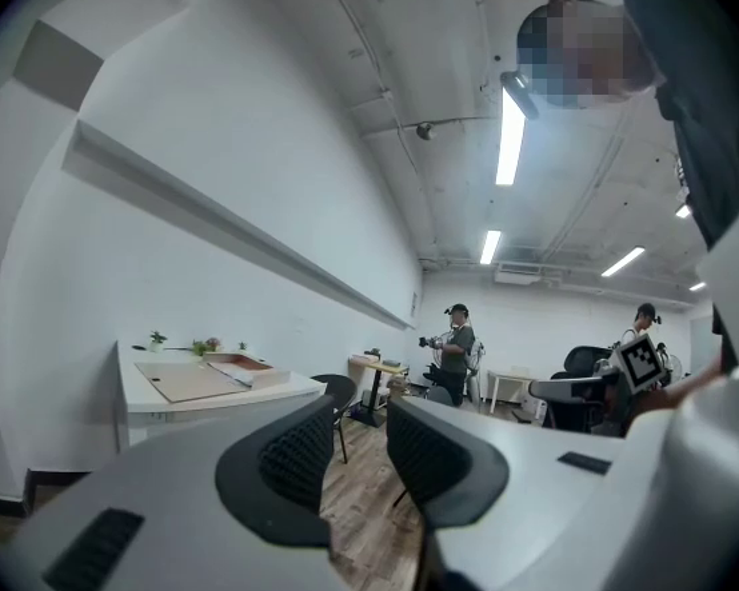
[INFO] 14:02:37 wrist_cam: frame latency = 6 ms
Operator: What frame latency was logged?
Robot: 6 ms
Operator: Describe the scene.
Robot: This is a wide-angle view of a white-walled room with a wood-look floor, long ceiling lights, and desks and chairs. A white table on the left holds small plants and a flat box or board, and people wearing caps and equipment are in the background. Two dark, textured gripper fingers are in the foreground.
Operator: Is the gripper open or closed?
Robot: The gripper is open, with a gap between its two fingers.
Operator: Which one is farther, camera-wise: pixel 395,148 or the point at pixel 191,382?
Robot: Pixel 395,148
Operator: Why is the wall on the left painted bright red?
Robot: The wall on the left is white, not red.
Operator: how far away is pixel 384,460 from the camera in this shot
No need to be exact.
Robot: Roughly 5 ft
